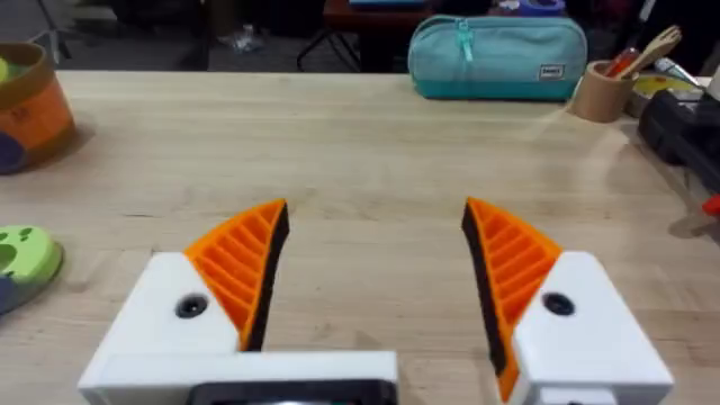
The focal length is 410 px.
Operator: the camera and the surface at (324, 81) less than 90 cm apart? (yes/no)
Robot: yes
